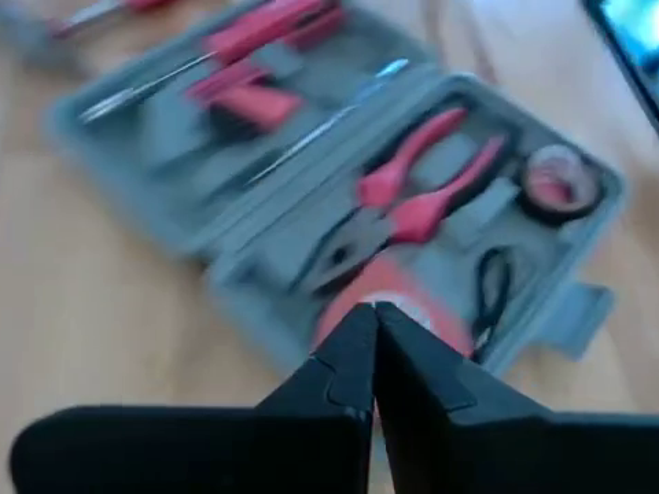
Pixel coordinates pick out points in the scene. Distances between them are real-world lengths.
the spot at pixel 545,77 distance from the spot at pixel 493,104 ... 3.8 inches.
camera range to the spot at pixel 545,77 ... 12.9 inches.
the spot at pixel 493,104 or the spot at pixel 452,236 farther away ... The spot at pixel 493,104.
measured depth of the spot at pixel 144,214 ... 8.9 inches.
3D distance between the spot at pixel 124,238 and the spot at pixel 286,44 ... 6.3 inches.
